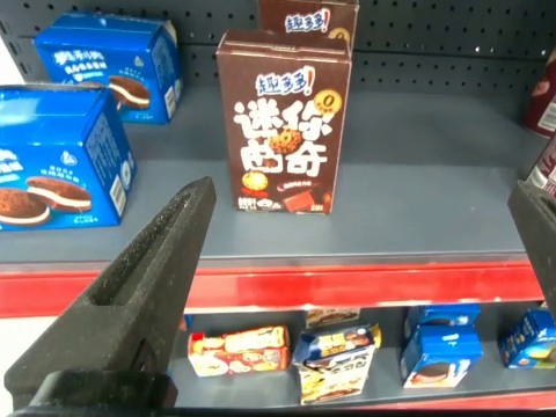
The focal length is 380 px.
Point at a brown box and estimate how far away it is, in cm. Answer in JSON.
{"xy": [284, 71], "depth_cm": 25.8}
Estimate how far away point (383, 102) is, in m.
0.515
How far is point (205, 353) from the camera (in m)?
0.582
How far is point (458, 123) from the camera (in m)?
0.495
